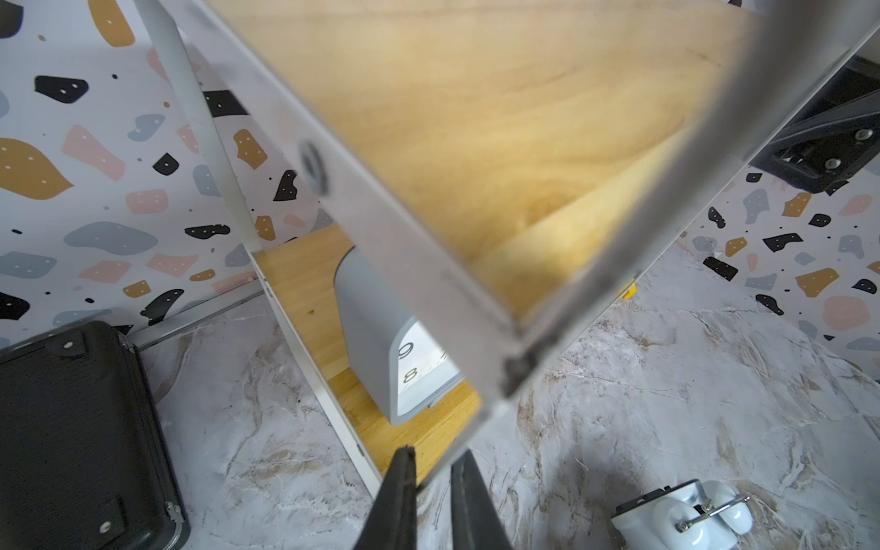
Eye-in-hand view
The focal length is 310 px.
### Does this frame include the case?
Yes

